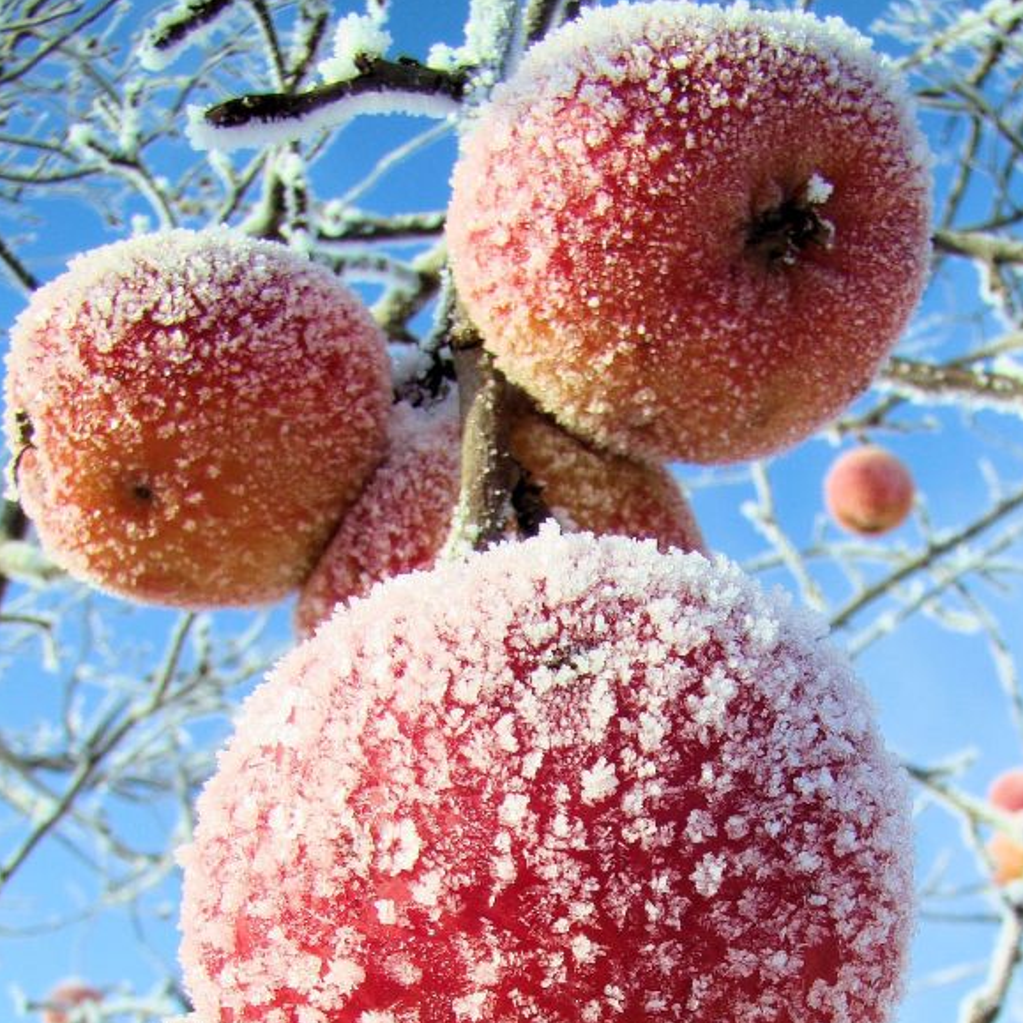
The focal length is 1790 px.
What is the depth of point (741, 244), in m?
0.21
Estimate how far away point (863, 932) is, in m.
0.16
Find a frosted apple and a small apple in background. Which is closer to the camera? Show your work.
Frosted apple: at (548, 887), depth ≈ 15.0 cm
Small apple in background: at (695, 225), depth ≈ 20.2 cm
Depths: 15.0 < 20.2
Closer: frosted apple
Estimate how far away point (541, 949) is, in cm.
14.9
